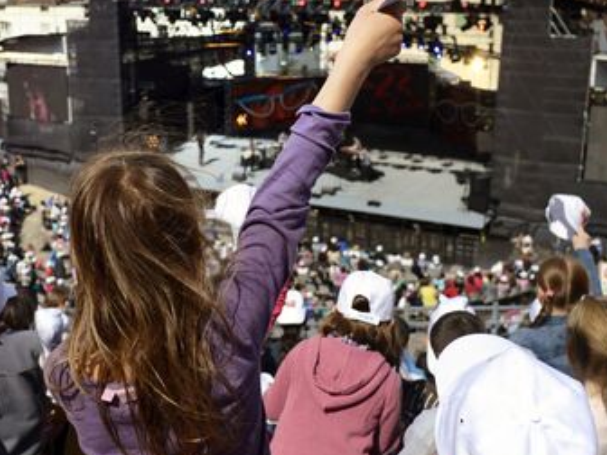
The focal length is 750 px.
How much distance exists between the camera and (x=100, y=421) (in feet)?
4.05

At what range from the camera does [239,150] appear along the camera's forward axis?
20.7 meters

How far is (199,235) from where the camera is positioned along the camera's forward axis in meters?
1.23

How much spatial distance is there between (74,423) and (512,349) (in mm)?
785

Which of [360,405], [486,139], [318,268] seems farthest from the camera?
[486,139]

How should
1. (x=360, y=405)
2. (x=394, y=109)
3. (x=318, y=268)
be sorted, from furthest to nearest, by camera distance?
(x=394, y=109)
(x=318, y=268)
(x=360, y=405)

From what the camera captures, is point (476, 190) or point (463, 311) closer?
point (463, 311)

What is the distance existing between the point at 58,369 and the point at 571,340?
1.44 metres

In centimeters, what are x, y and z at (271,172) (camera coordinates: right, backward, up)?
(-5, -127, 9)

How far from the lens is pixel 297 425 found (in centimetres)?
227

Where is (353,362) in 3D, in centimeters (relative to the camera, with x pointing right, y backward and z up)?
(15, -234, -41)

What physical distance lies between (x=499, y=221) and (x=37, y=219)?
415 inches

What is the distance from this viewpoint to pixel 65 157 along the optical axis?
19.4 meters

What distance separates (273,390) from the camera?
8.12 ft

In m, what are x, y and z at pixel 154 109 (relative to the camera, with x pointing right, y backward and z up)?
(-3.78, -18.69, 3.00)

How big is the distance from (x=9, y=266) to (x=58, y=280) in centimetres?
116

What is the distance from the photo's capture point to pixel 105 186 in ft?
3.84

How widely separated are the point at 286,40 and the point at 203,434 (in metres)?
20.0

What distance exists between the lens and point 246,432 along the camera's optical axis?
126 centimetres

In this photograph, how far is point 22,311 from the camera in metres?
3.12

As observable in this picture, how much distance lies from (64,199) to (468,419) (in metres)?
18.1

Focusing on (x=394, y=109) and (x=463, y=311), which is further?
(x=394, y=109)
